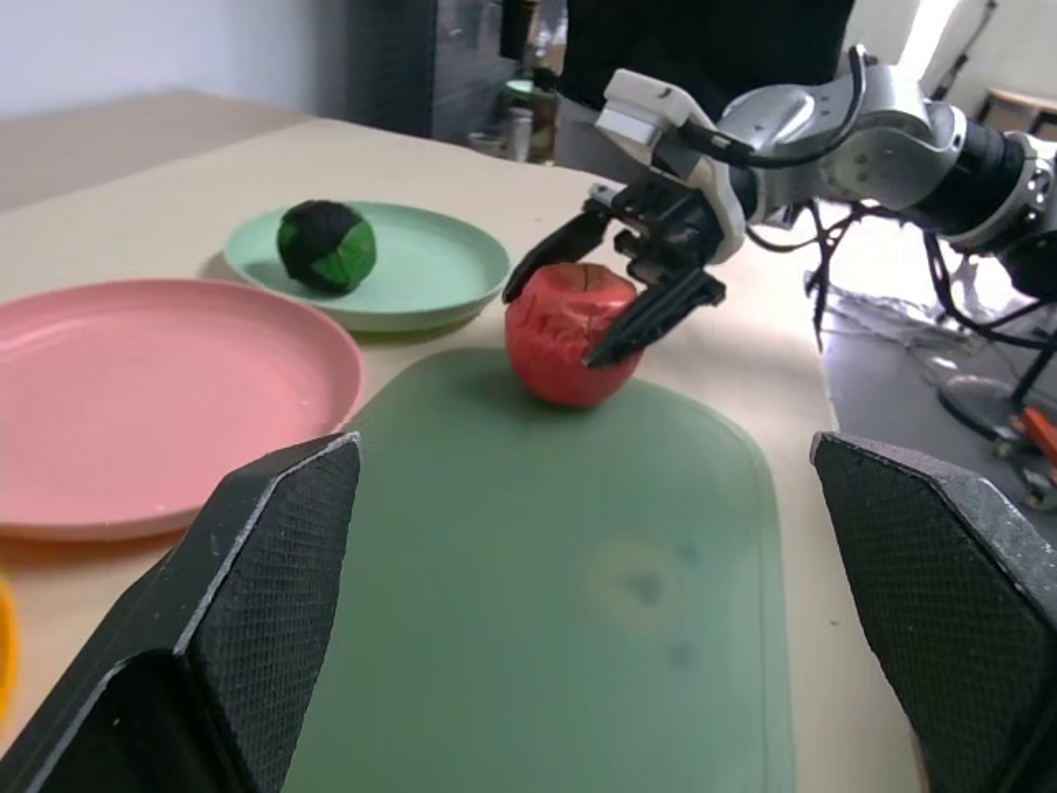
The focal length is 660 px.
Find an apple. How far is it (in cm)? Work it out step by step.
Pixel: (567, 306)
Opposite edges: (573, 263), (573, 405)
Size in pixels = 405 − 263 = 142 px
Real size ≈ 7.3 cm
Depth = focal length × real size / size in pixels = 660 × 7.3 / 142 = 33.9 cm
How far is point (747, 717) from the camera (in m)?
0.218
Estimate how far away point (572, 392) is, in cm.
33.0
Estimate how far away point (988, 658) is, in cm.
6.4
